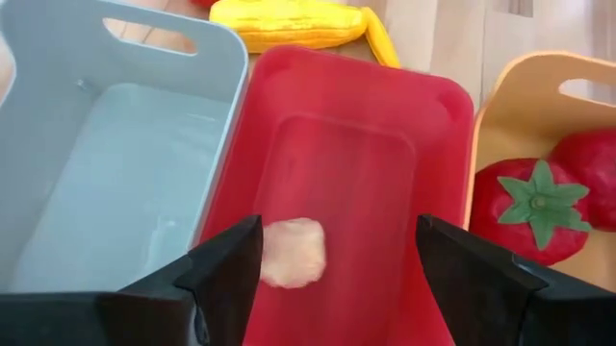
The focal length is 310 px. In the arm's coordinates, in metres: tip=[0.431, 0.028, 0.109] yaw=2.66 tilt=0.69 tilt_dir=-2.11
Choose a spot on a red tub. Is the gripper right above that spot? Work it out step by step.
Red tub: at (386, 125)
Spot straight below the gripper: (320, 255)
Offset right in the picture ≈ 0.049 m
Offset up in the picture ≈ 0.093 m
Picture right, in the arm's axes = (cos(yaw), sin(yaw)) = (cos(2.66), sin(2.66)) = (-0.886, 0.463)
Picture up, in the arm's axes = (-sin(yaw), cos(yaw)) = (-0.463, -0.886)
Move = offset right · picture right + offset up · picture up = 0.049 · (-0.886, 0.463) + 0.093 · (-0.463, -0.886) = (-0.086, -0.060) m
Goal = tip + move = (0.431, 0.028) + (-0.086, -0.060) = (0.345, -0.032) m
Distance to move = √((-0.086)² + (-0.060)²) = 0.105 m
Lined up (within 0.02 m)? 0.105 ≥ 0.02, so no
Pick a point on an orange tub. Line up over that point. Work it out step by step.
Orange tub: at (525, 96)
Spot straight below the gripper: (320, 255)
Offset right in the picture ≈ 0.128 m
Offset up in the picture ≈ 0.095 m
Picture right, in the arm's axes = (cos(yaw), sin(yaw)) = (cos(2.66), sin(2.66)) = (-0.886, 0.463)
Picture up, in the arm's axes = (-sin(yaw), cos(yaw)) = (-0.463, -0.886)
Move = offset right · picture right + offset up · picture up = 0.128 · (-0.886, 0.463) + 0.095 · (-0.463, -0.886) = (-0.157, -0.025) m
Goal = tip + move = (0.431, 0.028) + (-0.157, -0.025) = (0.274, 0.003) m
Distance to move = √((-0.157)² + (-0.025)²) = 0.159 m
Lined up already (within 0.02 m)? 0.159 ≥ 0.02, so no
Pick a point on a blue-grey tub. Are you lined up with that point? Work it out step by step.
Blue-grey tub: at (58, 114)
Spot straight below the gripper: (320, 255)
Offset right in the picture ≈ -0.176 m
Offset up in the picture ≈ 0.089 m
Picture right, in the arm's axes = (cos(yaw), sin(yaw)) = (cos(2.66), sin(2.66)) = (-0.886, 0.463)
Picture up, in the arm's axes = (-sin(yaw), cos(yaw)) = (-0.463, -0.886)
Move = offset right · picture right + offset up · picture up = -0.176 · (-0.886, 0.463) + 0.089 · (-0.463, -0.886) = (0.115, -0.160) m
Goal = tip + move = (0.431, 0.028) + (0.115, -0.160) = (0.546, -0.132) m
Distance to move = √(0.115² + (-0.160)²) = 0.197 m
Lined up (within 0.02 m)? 0.197 ≥ 0.02, so no
